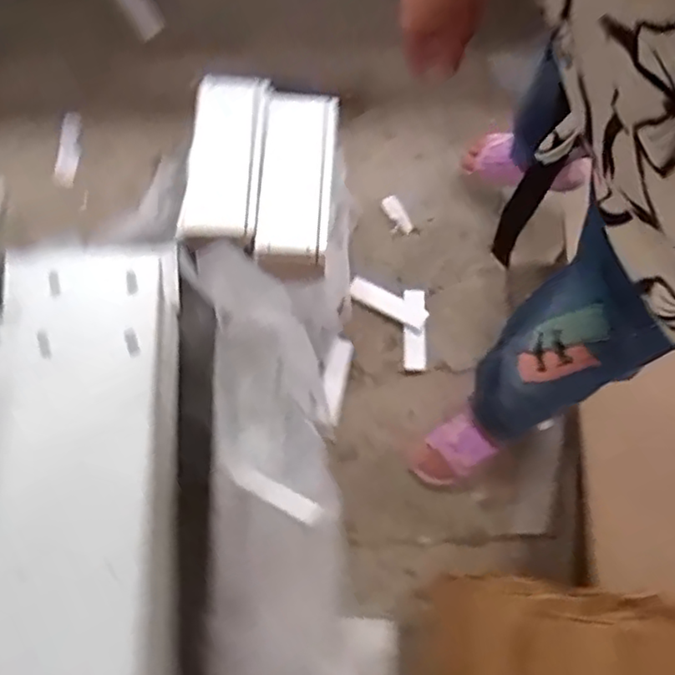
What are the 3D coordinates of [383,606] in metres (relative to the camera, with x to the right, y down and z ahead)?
(0.079, 0.459, 1.066)

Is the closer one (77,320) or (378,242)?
(77,320)

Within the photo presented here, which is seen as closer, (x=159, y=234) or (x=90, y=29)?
(x=159, y=234)

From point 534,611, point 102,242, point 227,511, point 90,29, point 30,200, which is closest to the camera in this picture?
point 534,611

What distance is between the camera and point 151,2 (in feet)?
5.032

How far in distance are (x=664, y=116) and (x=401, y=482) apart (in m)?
0.955

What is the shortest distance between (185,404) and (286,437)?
0.190m

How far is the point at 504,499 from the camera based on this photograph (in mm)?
1137

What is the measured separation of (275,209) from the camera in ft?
3.550

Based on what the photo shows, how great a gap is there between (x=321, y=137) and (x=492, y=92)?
0.494 m

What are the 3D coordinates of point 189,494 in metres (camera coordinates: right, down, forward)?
(-0.249, 0.265, 1.057)

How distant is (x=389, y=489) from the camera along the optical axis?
115.4cm

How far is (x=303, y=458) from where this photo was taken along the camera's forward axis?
112.9 centimetres

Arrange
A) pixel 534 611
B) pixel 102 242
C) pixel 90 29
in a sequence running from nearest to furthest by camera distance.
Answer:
pixel 534 611 → pixel 102 242 → pixel 90 29

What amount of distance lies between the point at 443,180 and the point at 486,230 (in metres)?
0.164

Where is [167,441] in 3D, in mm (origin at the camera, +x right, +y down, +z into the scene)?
(-266, 163, 986)

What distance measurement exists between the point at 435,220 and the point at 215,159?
0.471 meters

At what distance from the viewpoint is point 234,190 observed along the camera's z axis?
3.591ft

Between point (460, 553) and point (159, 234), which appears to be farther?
point (159, 234)

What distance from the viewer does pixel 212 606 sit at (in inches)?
40.18

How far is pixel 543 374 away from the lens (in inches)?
30.42

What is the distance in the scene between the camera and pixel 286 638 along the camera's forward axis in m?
1.022

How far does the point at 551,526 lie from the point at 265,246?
0.686 meters
